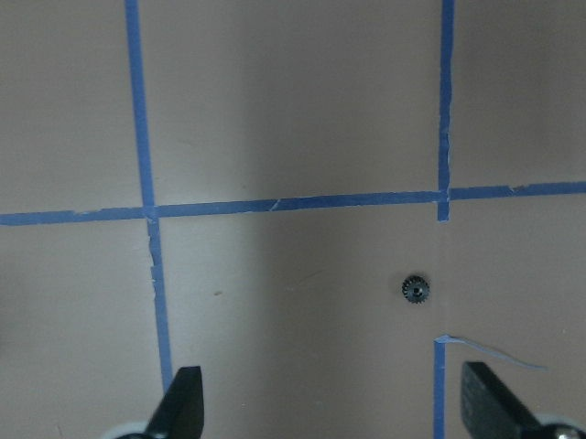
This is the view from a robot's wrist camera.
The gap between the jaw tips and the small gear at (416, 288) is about 0.218 metres.
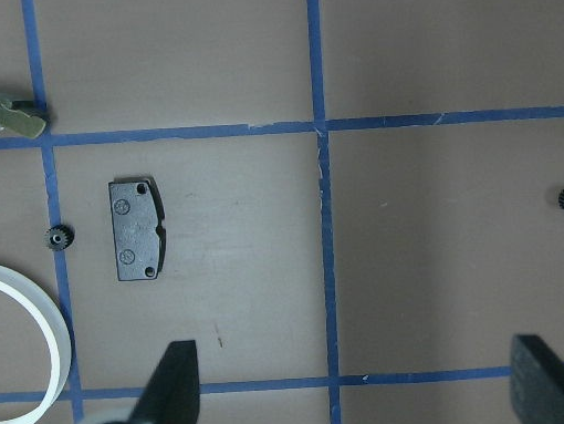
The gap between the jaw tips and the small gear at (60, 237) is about 0.370 metres.
